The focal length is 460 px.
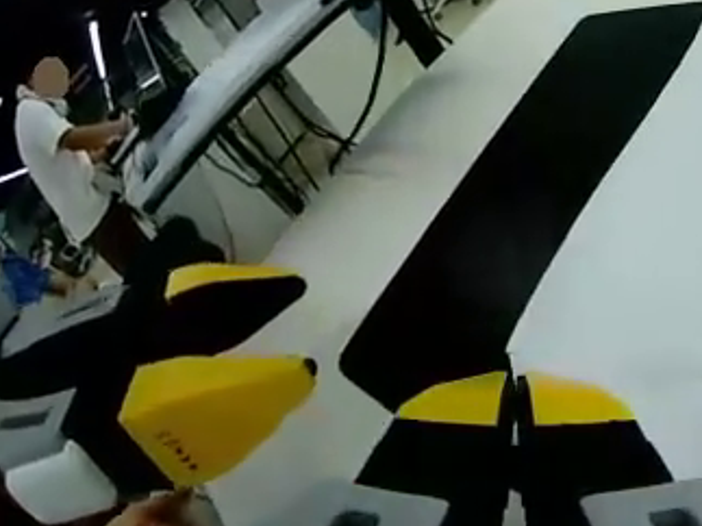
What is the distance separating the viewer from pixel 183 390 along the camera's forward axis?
100 mm

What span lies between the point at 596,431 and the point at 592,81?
0.240 metres

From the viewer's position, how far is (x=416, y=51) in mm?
512

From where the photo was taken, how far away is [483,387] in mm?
103

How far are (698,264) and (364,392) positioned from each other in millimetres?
158

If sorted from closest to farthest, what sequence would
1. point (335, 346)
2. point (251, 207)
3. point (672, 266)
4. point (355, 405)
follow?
point (672, 266), point (355, 405), point (335, 346), point (251, 207)

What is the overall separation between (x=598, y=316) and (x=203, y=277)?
0.139 metres

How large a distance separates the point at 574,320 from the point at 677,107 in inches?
4.99

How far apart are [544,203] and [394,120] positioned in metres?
0.215

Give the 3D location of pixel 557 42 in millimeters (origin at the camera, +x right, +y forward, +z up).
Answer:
(152, 295, 169)

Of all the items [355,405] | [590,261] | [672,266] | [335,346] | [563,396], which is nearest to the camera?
[563,396]

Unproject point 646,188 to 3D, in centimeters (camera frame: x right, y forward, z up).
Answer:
(12.6, 16.6, 3.0)

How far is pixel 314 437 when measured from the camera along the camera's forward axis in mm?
224

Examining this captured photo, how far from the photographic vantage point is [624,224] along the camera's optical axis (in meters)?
0.165

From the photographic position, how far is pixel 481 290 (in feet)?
0.673

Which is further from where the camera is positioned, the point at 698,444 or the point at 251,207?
the point at 251,207

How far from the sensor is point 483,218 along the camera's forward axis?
9.13 inches

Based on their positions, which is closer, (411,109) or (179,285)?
(179,285)

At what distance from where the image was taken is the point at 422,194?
287mm

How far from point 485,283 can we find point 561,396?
4.48 inches

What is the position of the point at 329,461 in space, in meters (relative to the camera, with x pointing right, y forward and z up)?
(-0.016, 0.207, -0.095)

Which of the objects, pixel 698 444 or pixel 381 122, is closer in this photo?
pixel 698 444

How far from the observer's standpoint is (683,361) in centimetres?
11.7
